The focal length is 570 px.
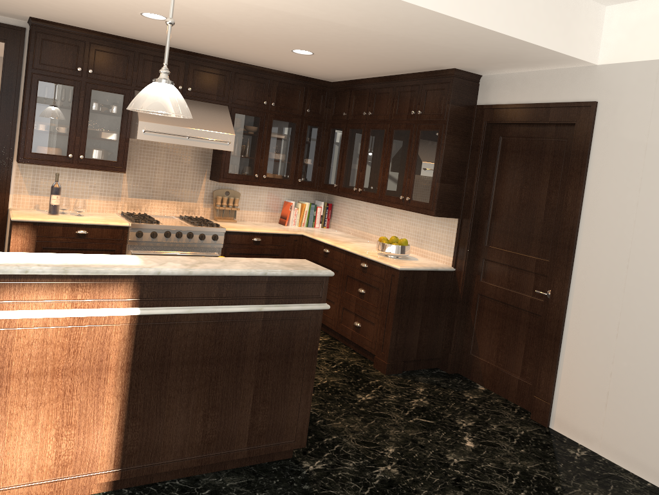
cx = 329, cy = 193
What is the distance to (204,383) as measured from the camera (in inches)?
111

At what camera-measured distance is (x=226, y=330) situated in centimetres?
284

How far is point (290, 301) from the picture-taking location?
300 centimetres

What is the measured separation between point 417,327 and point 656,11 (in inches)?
115

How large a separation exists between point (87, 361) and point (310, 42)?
2.87 m

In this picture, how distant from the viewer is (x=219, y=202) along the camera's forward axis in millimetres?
6089

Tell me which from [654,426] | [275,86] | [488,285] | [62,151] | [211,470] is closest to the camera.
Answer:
[211,470]

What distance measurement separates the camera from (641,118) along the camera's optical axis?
3.68 meters

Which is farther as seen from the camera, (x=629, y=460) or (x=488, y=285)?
(x=488, y=285)

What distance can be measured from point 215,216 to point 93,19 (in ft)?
7.76

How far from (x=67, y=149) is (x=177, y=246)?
4.29ft

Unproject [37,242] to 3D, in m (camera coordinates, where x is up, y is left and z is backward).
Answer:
(-0.41, 2.47, -4.80)

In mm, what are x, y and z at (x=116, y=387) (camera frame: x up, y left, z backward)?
(-880, 973, -2591)

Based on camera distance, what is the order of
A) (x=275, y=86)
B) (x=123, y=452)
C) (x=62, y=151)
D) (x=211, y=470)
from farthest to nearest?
(x=275, y=86) → (x=62, y=151) → (x=211, y=470) → (x=123, y=452)

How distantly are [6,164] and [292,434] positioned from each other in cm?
374

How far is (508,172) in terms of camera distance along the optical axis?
4.69 m

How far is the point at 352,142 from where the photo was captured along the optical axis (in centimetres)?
601

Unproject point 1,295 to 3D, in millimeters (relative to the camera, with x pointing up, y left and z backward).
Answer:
(-414, 1334, -2312)

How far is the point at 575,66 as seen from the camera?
4119mm

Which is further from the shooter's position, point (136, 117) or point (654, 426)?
point (136, 117)

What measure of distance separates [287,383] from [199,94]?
347 cm

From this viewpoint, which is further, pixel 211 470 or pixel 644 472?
pixel 644 472

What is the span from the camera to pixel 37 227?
4.79m
